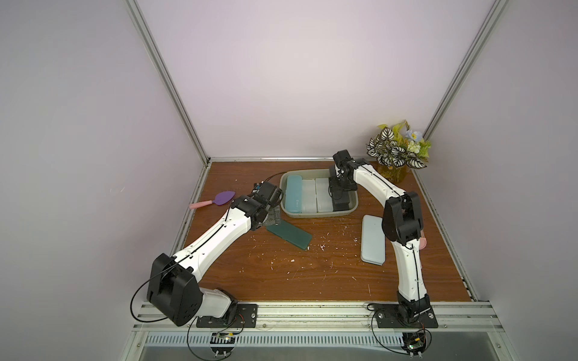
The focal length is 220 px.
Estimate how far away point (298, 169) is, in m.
1.145
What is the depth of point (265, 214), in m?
0.607
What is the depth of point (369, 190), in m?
0.690
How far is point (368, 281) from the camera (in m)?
0.828
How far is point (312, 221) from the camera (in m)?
0.988
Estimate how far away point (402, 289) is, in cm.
66.1
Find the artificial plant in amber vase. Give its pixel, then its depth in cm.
(396, 149), 88.9 cm
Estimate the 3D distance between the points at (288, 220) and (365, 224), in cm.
34.0
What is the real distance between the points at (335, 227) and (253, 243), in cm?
36.2
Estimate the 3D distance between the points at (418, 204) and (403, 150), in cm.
35.8
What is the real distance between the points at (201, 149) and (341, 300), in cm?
99.0
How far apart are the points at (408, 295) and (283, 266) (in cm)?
44.1
